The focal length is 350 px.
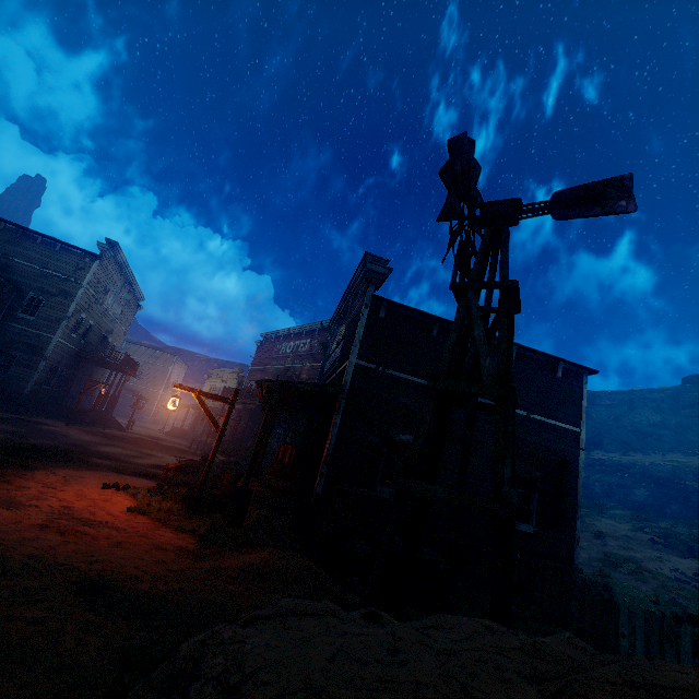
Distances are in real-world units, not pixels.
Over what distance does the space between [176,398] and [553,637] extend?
370 inches

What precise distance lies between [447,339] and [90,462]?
42.7ft

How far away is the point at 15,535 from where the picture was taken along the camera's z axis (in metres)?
5.25

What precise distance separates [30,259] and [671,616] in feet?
121

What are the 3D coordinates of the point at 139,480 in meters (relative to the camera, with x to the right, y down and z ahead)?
(-6.90, 4.29, 11.48)

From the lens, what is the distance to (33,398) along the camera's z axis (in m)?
22.5

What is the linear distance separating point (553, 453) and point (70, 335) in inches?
1161

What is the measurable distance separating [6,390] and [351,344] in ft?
76.8

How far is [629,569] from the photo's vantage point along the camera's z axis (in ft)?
67.5

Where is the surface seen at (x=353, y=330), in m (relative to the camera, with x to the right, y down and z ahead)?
(0.13, -0.63, 11.57)

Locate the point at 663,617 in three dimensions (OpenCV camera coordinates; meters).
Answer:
(10.48, 8.95, 11.66)

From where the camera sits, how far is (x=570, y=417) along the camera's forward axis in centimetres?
1141

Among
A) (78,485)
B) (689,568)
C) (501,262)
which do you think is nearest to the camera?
(501,262)

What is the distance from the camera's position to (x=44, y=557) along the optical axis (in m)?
4.82

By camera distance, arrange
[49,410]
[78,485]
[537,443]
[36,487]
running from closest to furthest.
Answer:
[36,487], [78,485], [537,443], [49,410]

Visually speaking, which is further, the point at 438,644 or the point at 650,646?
the point at 650,646

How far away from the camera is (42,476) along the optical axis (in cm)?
889

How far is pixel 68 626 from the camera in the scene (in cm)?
358

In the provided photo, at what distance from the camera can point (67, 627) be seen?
11.7ft

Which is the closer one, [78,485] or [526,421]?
[78,485]

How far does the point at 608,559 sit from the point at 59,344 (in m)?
38.1

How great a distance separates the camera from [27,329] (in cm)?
2219
